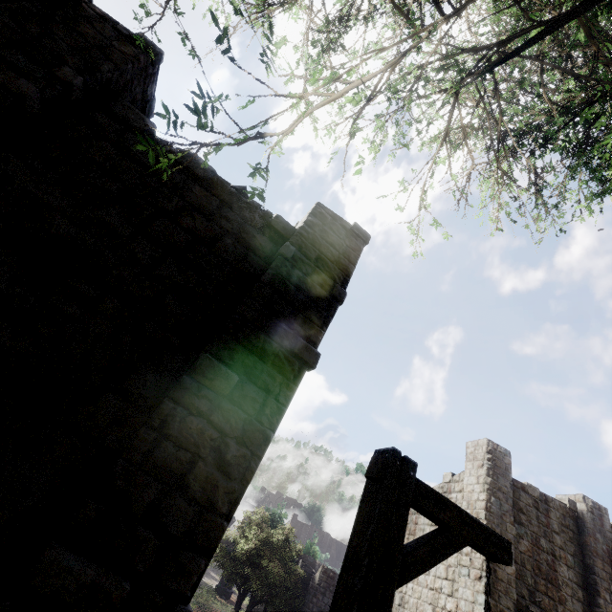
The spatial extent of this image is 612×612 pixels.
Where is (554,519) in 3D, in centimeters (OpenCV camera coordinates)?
(1078, 928, 1329)

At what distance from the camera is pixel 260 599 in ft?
70.3

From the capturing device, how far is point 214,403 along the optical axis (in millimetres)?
3525

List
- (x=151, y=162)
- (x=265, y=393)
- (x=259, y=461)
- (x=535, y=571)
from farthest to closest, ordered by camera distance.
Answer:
1. (x=535, y=571)
2. (x=265, y=393)
3. (x=259, y=461)
4. (x=151, y=162)

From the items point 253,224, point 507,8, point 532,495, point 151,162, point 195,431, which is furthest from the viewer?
point 532,495

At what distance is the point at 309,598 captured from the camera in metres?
20.9

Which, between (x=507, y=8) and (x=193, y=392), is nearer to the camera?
(x=507, y=8)

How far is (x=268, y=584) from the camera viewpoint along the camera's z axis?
69.3 ft

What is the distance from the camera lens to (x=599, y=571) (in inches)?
482

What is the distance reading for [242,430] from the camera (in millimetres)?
3562

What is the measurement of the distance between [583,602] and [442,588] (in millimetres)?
5185

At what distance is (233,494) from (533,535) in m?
15.7

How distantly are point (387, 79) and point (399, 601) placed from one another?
65.5 ft

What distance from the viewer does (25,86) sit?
150 inches

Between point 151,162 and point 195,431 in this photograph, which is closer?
point 151,162

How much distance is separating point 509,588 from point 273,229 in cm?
1494

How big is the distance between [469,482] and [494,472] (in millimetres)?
1194

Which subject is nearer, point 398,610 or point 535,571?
point 535,571

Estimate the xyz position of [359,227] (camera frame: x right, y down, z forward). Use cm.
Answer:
(110, -163, 632)

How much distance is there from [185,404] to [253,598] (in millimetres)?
26564

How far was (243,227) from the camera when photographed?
5.27m

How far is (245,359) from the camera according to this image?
12.9ft

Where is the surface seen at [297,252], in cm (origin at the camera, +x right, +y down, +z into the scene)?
(-14, -89, 514)
